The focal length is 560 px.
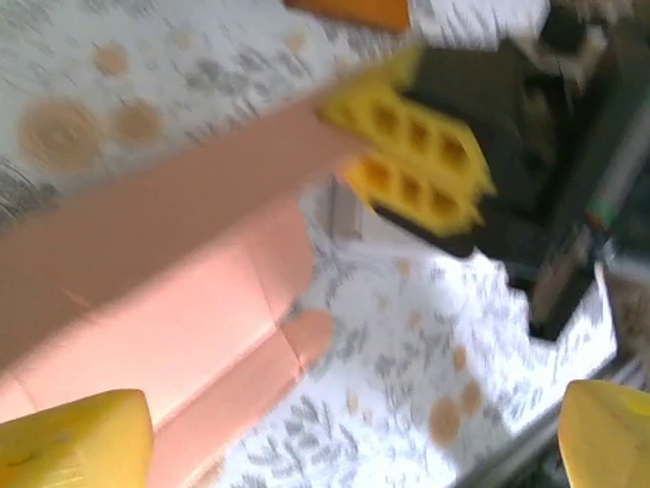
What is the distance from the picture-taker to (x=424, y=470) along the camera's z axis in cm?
45.1

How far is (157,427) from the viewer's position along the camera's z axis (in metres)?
0.314

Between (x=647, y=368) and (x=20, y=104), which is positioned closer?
(x=20, y=104)

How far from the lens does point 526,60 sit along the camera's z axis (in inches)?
7.19

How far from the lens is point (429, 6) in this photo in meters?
0.508

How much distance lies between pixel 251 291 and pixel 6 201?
143mm

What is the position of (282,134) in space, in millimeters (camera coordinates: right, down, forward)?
(-13, -34, 169)

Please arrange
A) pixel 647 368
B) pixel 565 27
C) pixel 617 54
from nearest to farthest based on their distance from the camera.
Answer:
pixel 617 54, pixel 565 27, pixel 647 368

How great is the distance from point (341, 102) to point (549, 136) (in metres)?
0.063

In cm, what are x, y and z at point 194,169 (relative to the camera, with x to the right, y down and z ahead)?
(-3.6, -2.1, 15.3)

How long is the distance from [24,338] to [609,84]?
14.2 centimetres

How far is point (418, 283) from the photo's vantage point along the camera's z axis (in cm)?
46.4

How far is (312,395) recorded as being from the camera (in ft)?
1.267

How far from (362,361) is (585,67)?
10.79 inches

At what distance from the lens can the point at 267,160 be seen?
159 mm

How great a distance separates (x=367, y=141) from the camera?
0.173 metres

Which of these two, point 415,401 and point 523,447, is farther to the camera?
point 523,447

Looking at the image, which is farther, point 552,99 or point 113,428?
point 552,99

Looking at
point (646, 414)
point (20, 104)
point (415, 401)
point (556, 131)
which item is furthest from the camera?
point (415, 401)

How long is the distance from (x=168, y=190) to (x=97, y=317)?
0.134 ft

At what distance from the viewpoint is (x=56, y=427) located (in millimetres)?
80

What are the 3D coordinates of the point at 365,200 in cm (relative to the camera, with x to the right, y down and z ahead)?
(1.4, -1.5, 18.7)

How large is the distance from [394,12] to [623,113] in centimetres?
35.8
